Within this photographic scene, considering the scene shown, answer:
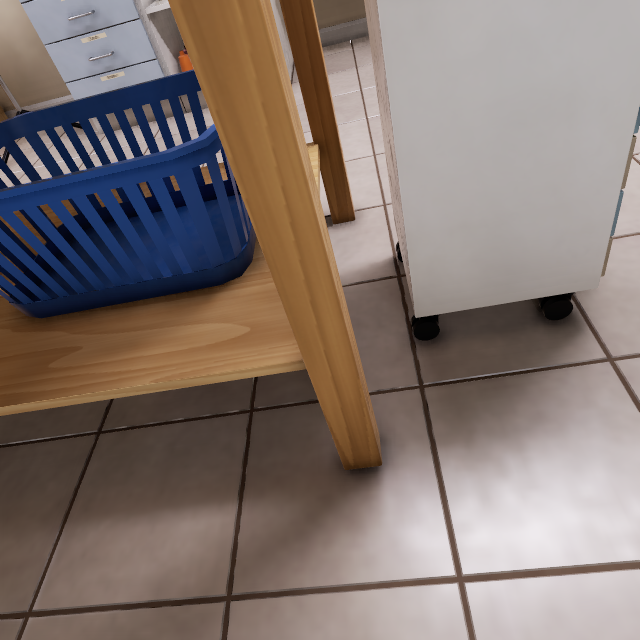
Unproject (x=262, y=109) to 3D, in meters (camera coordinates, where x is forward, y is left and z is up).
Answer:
(0.359, 0.044, 0.159)

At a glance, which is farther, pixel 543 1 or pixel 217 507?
pixel 217 507

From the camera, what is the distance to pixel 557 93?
22.45 inches

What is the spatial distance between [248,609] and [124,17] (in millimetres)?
2151

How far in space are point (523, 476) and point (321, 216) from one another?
47.3 centimetres

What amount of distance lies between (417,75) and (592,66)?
20.2 centimetres

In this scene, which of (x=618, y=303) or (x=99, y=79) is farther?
(x=99, y=79)

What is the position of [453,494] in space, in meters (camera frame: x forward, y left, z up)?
(0.667, -0.188, -0.246)

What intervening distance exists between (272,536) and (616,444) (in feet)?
1.655

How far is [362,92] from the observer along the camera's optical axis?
1.900 m

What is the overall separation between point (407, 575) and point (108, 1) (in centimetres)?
222.3

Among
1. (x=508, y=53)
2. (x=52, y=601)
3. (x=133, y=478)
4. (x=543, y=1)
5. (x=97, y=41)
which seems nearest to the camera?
(x=543, y=1)

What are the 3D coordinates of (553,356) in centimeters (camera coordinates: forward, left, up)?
(79.5, -39.2, -6.1)

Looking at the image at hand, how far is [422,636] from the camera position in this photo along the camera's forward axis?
55.6 cm

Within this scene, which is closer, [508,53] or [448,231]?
[508,53]

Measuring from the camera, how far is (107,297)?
78.8 cm

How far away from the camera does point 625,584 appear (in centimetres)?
54.8

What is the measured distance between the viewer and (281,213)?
420 mm

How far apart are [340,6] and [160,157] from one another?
230.0cm

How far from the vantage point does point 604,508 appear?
61.1cm

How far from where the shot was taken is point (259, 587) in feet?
2.087

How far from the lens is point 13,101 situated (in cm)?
226.4

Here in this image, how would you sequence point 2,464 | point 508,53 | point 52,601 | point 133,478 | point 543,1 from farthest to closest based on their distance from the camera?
point 2,464
point 133,478
point 52,601
point 508,53
point 543,1
